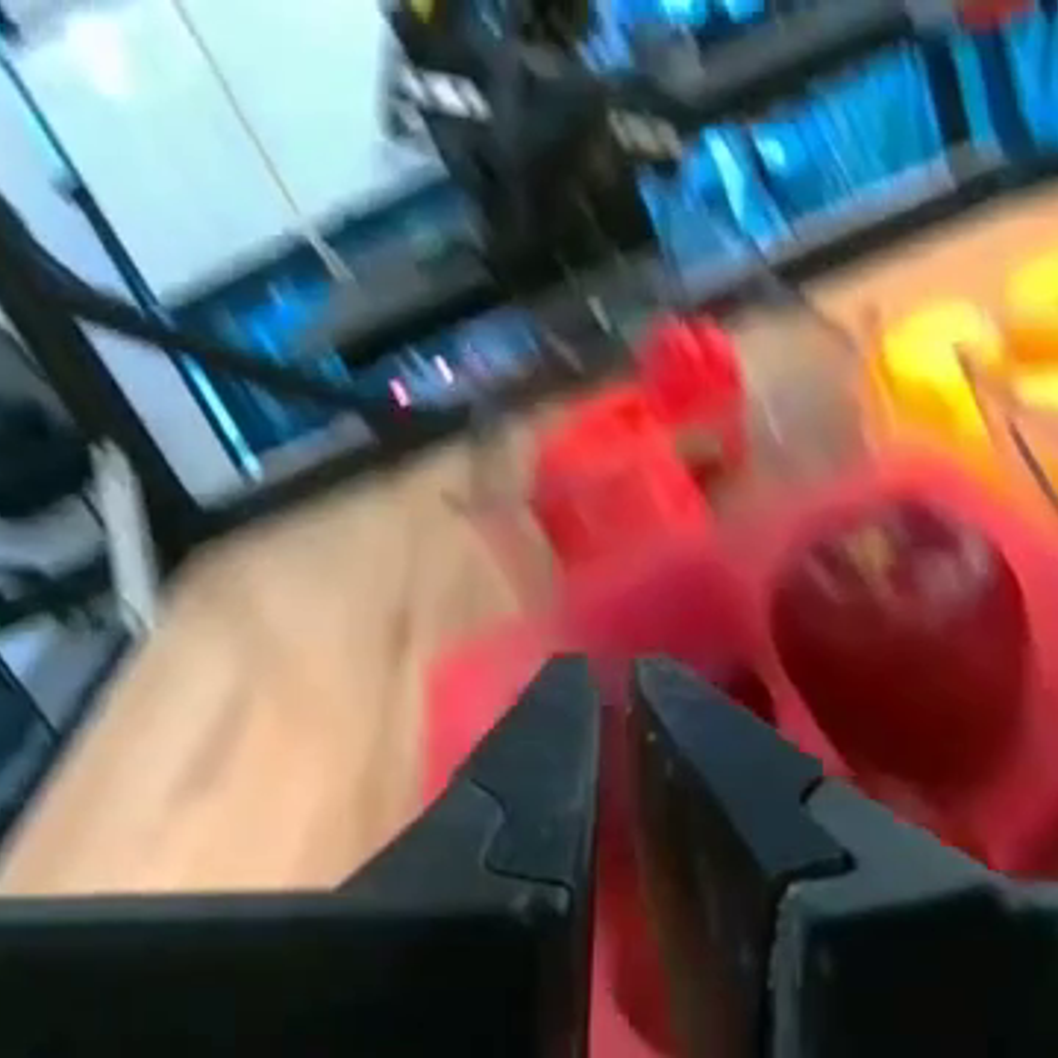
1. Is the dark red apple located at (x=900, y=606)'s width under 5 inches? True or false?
true
